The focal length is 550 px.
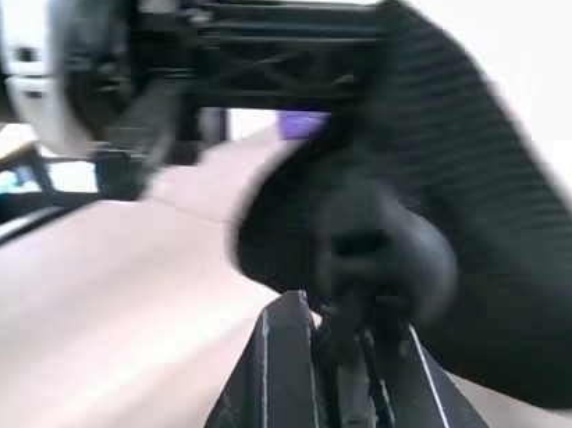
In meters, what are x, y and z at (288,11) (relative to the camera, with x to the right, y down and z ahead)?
(0.001, -0.054, 0.152)

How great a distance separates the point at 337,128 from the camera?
0.150m

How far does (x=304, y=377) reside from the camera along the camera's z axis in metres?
0.068

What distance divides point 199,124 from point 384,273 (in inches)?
3.89

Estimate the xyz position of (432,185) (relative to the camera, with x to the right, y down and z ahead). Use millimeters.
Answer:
(37, -7, 140)

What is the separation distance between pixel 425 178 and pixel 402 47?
33 millimetres

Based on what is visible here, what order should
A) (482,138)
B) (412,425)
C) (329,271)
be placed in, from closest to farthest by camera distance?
(412,425) → (329,271) → (482,138)

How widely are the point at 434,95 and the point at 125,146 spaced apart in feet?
0.251

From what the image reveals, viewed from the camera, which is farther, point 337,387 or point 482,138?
point 482,138

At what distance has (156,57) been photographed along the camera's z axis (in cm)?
15.4

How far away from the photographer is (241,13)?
0.152 meters

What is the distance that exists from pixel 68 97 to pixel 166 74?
0.092ft

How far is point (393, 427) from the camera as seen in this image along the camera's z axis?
0.202ft

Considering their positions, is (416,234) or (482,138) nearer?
(416,234)

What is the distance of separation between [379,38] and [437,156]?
1.38 inches

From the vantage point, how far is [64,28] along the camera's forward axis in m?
0.145

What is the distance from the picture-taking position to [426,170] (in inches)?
5.52

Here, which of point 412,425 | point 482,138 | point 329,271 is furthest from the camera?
point 482,138

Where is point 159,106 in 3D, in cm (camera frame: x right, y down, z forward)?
(-3.2, -2.8, 14.1)

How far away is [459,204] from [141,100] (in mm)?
86

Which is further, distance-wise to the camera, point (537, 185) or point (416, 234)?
point (537, 185)

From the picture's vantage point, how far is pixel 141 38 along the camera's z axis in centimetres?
15.2

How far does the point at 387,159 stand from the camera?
141mm
